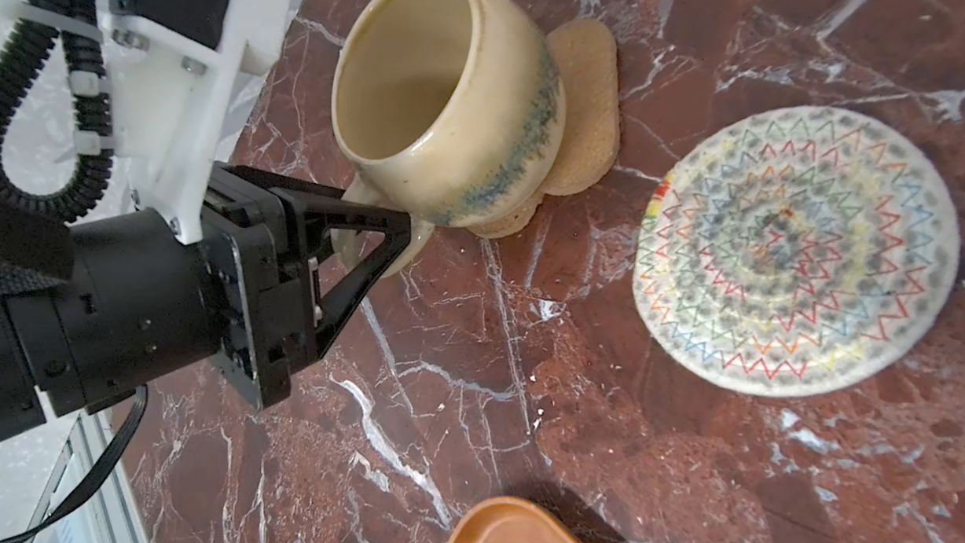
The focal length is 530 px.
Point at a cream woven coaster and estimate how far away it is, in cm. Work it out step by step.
Position in the image: (795, 254)
Edges: (789, 397), (805, 106)
Size in the image = √((805 − 789)² + (397 − 106)²) = 291 px
Real size ≈ 10.5 cm
Distance from the camera = focal length × real size / size in the image = 530 × 10.5 / 291 = 19.1 cm
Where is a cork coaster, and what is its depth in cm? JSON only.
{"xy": [591, 82], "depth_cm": 27.0}
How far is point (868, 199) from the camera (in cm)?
18.9
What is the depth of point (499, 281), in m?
0.29
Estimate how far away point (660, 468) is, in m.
0.22
